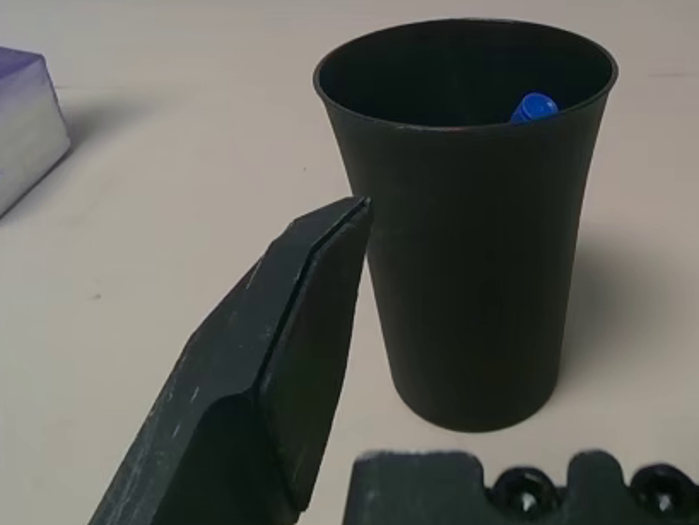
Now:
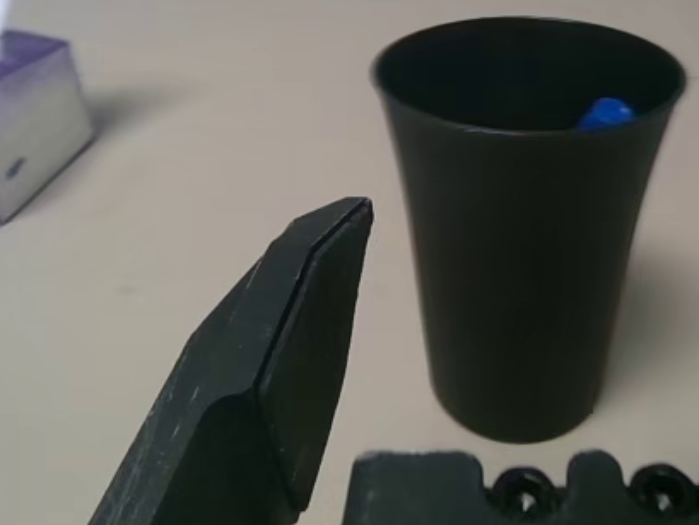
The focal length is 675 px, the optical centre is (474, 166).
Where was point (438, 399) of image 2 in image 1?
[398, 391]
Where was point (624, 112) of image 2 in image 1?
[550, 105]
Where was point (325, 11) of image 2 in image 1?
[304, 19]
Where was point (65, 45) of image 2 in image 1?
[40, 58]
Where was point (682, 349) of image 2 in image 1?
[639, 337]
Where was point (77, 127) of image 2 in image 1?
[53, 139]
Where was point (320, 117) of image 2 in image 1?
[295, 123]
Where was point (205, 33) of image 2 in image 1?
[185, 44]
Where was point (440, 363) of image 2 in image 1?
[397, 355]
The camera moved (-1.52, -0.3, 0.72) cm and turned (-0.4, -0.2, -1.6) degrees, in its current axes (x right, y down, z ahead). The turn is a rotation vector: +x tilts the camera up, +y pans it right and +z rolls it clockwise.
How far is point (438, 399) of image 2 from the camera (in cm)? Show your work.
In image 1: (398, 391)
Lens distortion: small
With the camera's turn undone = (398, 391) rotated by (0.4, 0.2, 1.6) degrees = (394, 384)
Parallax in x = 394 − 438 = -44 px
Pixels from centre = 394 − 474 = -80 px
Depth = (focal length × move right − pixels from centre × move ahead) ÷ parallax = (675 × (-1.52) − (-80) × 0.72) ÷ (-44) = (-1026 − (-57.6)) ÷ (-44) = -968.4 ÷ (-44) = 22.0 cm
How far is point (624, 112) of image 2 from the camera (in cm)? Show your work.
In image 1: (550, 105)
Lens distortion: small
With the camera's turn undone = (550, 105) rotated by (0.4, 0.2, 1.6) degrees = (554, 102)
Parallax in x = 554 − 624 = -70 px
Pixels from centre = 554 − 474 = 80 px
Depth = (focal length × move right − pixels from centre × move ahead) ÷ parallax = (675 × (-1.52) − 80 × 0.72) ÷ (-70) = (-1026 − 57.6) ÷ (-70) = -1083.6 ÷ (-70) = 15.5 cm
